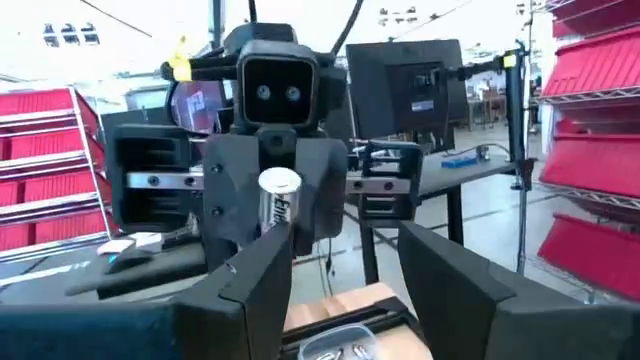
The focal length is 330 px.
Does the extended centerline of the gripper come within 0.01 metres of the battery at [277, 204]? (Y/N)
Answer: N
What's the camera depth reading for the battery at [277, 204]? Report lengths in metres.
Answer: 0.128 metres
